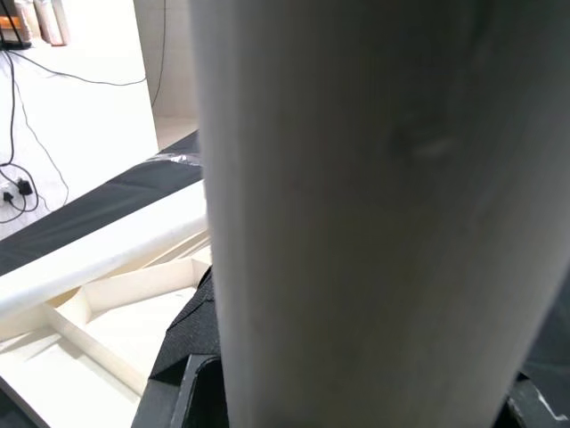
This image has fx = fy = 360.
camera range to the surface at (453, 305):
5.1 centimetres
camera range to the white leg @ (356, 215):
4.6 centimetres
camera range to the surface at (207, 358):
6.6 centimetres
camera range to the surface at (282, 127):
4.5 centimetres
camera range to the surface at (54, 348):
25.7 centimetres
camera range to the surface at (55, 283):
26.5 centimetres
